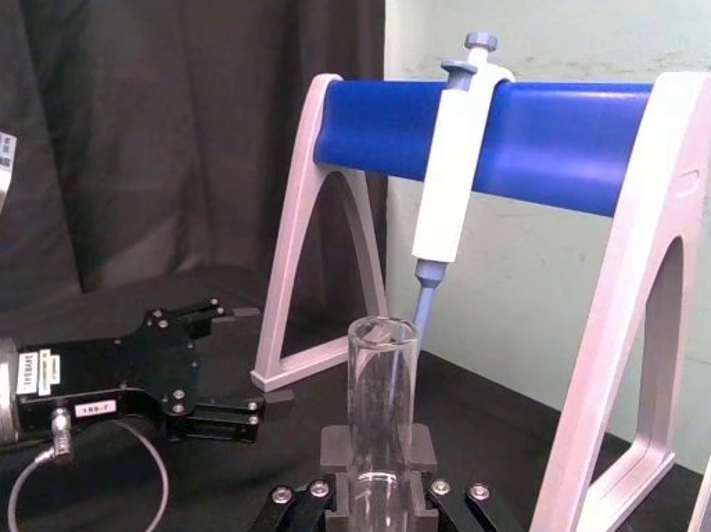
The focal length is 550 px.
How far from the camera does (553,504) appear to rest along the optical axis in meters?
0.303

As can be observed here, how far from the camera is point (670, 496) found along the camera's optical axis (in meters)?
0.385

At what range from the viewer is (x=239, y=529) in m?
0.347

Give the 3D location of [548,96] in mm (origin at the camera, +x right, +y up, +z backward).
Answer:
(110, 97, -316)

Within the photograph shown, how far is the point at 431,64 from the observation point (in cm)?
82.3

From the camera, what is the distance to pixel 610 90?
0.293 m

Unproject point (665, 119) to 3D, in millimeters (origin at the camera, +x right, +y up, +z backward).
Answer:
(147, 69, -263)

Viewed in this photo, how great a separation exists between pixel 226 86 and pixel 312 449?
0.524 metres

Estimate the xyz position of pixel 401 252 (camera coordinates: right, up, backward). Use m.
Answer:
(0.079, 0.023, -0.956)

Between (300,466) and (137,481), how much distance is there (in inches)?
4.62

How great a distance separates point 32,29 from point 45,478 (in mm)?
479

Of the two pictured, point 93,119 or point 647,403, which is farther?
point 93,119

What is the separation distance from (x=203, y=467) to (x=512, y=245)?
0.563 meters

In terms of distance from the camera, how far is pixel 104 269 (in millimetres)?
726

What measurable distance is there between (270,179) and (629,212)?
613 mm

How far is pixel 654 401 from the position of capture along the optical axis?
37.4 cm

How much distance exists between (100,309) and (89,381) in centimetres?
40.0

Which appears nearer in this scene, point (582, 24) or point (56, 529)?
point (56, 529)

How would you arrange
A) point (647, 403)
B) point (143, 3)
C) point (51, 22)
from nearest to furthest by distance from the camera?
point (647, 403) < point (51, 22) < point (143, 3)

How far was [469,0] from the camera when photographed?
0.755 metres

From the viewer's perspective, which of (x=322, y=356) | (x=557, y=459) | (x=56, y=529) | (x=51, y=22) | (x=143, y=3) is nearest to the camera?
(x=557, y=459)

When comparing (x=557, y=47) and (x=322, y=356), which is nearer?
(x=322, y=356)

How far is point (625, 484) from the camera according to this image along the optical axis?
38.4 cm
